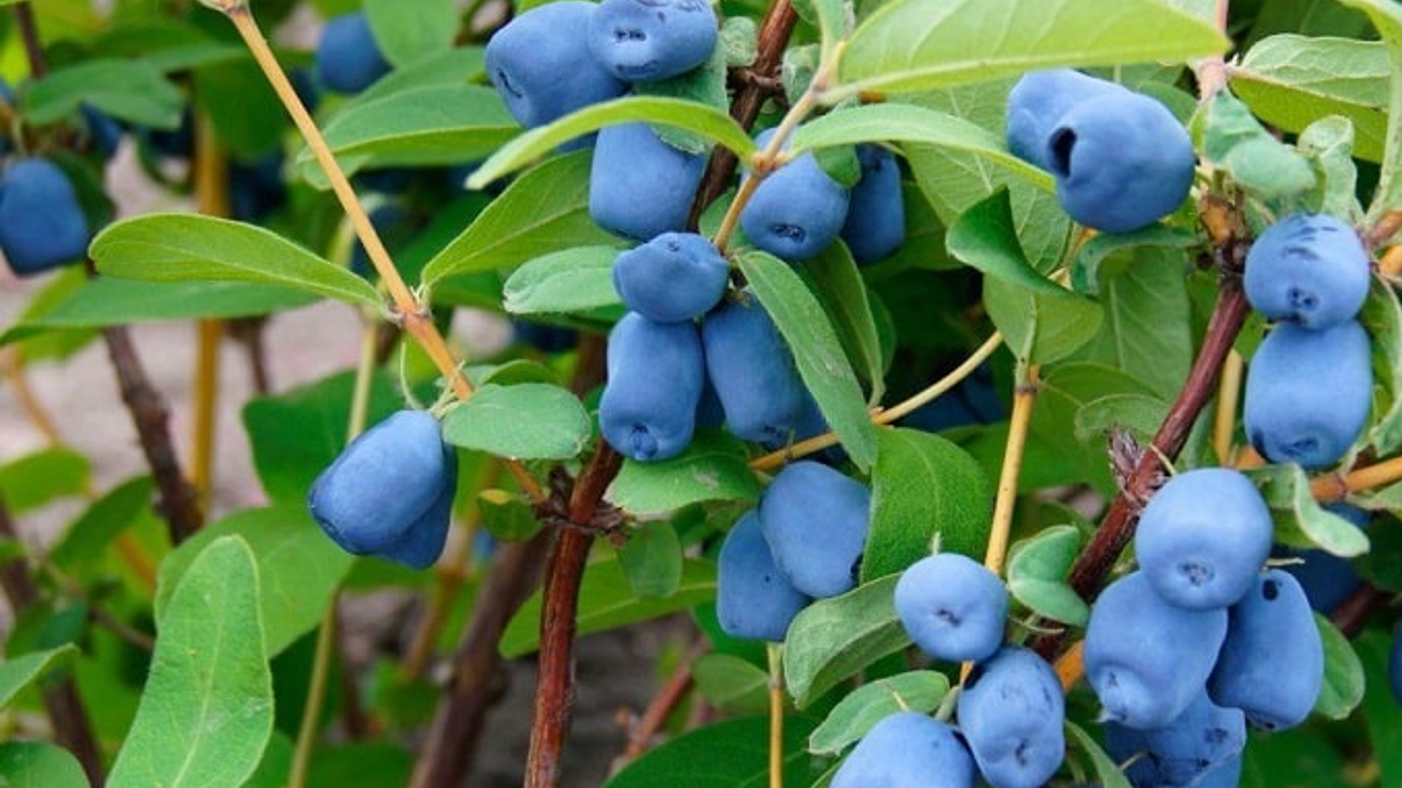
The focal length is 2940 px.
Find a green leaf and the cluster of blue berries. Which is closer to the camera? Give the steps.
Green leaf: at (219, 256), depth ~ 30.7 cm
Cluster of blue berries: at (1308, 341), depth ~ 26.6 cm
Comparison: 26.6 < 30.7
Answer: cluster of blue berries
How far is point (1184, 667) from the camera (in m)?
0.27
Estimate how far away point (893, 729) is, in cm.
27.6
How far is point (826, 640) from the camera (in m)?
0.30
